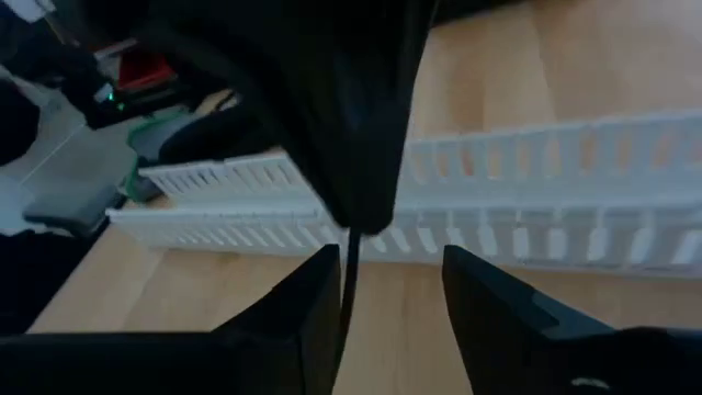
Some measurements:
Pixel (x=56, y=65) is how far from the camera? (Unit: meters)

0.502 m

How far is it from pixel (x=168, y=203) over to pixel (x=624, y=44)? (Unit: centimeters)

38.6 cm

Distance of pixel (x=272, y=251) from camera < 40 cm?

Yes

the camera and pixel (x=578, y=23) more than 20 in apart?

No

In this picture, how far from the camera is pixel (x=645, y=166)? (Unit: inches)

6.3 in

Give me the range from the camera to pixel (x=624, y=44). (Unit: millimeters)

243 mm

